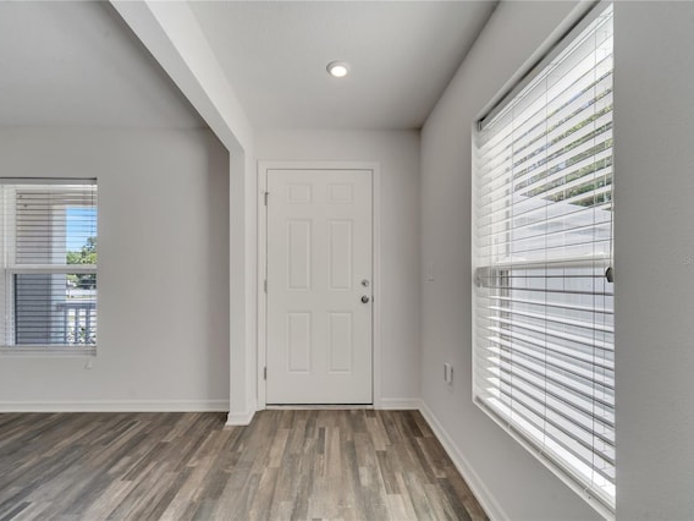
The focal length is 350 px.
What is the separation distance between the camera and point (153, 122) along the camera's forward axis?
110 inches

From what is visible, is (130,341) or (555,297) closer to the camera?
(555,297)

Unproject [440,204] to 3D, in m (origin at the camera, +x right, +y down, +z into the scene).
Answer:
(0.63, -0.38, 2.39)

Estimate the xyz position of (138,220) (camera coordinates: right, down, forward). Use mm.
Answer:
(-1745, -333, 2859)

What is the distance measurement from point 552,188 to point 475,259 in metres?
0.66

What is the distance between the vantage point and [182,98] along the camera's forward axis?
2.43 m

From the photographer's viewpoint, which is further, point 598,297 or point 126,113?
point 126,113

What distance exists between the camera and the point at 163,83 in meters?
2.23

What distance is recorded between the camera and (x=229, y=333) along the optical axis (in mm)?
2871

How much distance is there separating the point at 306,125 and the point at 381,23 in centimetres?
126

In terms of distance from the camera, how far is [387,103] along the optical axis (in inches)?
98.4

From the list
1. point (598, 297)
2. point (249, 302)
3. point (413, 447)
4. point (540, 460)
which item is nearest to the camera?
point (598, 297)

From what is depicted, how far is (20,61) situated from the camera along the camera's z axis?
1944 millimetres

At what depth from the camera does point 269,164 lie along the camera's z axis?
9.55ft

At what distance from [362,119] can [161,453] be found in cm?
271

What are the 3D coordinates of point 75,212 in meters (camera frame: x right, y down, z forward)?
(-2.32, -0.41, 2.90)

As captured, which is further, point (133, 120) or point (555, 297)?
point (133, 120)

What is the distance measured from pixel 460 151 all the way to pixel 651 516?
1732 millimetres

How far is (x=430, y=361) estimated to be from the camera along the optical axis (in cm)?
264

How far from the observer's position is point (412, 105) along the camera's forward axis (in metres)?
2.54

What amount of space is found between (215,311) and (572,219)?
258 cm

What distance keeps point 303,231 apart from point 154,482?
1917mm

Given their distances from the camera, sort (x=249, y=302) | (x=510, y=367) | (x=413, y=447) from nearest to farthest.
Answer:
(x=510, y=367) → (x=413, y=447) → (x=249, y=302)
